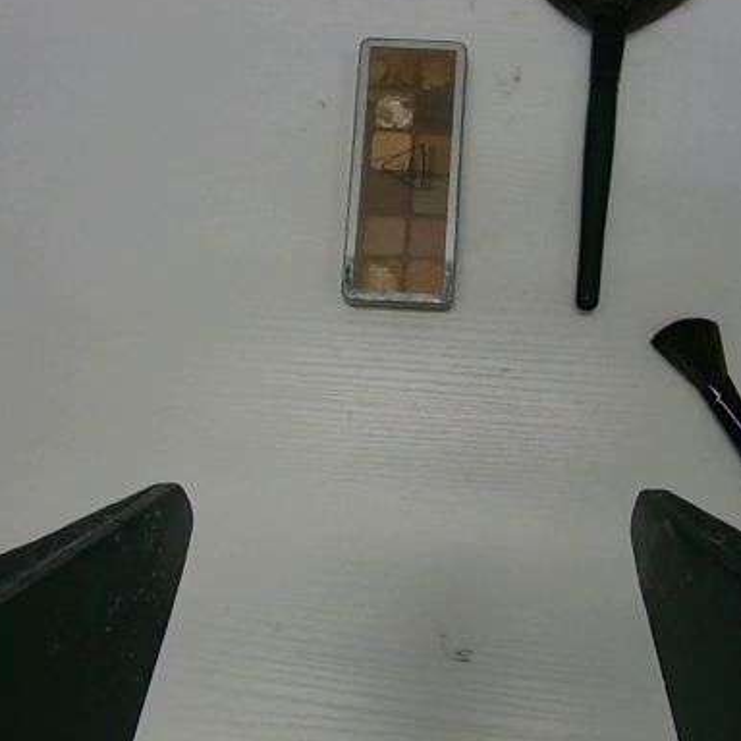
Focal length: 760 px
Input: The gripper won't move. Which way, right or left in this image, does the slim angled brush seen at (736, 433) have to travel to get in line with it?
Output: left
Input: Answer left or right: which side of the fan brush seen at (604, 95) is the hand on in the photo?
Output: left
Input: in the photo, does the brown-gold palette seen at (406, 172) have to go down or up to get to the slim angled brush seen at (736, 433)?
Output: down
